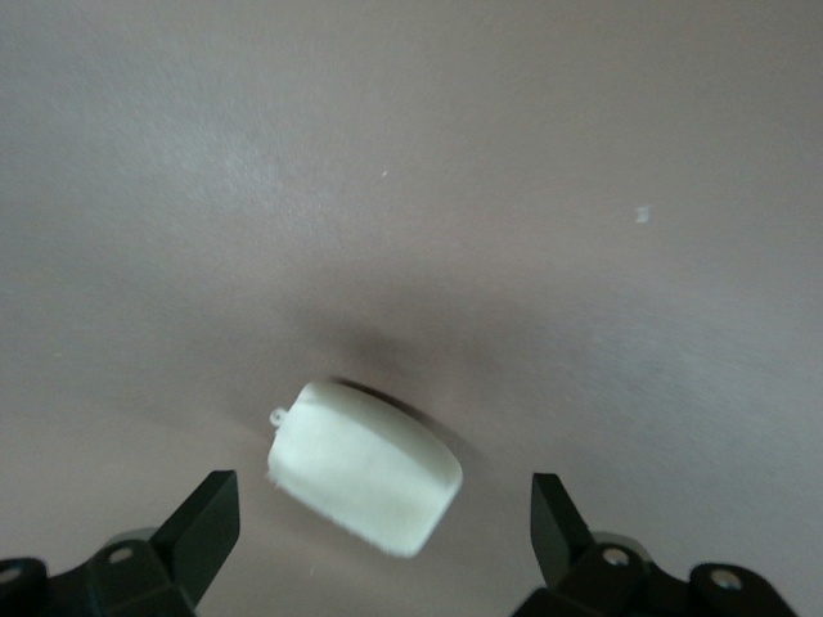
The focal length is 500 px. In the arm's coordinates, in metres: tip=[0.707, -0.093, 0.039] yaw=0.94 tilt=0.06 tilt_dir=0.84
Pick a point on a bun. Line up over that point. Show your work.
Bun: pixel (367, 469)
Going straight down, the gripper lands at: (384, 502)
Offset right in the image: about -0.005 m
Offset up in the image: about 0.011 m
Image right, in the arm's axes = (cos(yaw), sin(yaw)) = (cos(0.94), sin(0.94)) = (0.590, 0.808)
Image up, in the arm's axes = (-sin(yaw), cos(yaw)) = (-0.808, 0.590)
Move = offset right * image right + offset up * image up = -0.005 * (0.590, 0.808) + 0.011 * (-0.808, 0.590) = (-0.012, 0.002) m
New position = tip + move = (0.707, -0.093) + (-0.012, 0.002) = (0.695, -0.091) m
Length of the move = sqrt((-0.012)^2 + 0.002^2) = 0.012 m
Lined up before moving (within 0.02 m)? 0.012 < 0.02, so yes
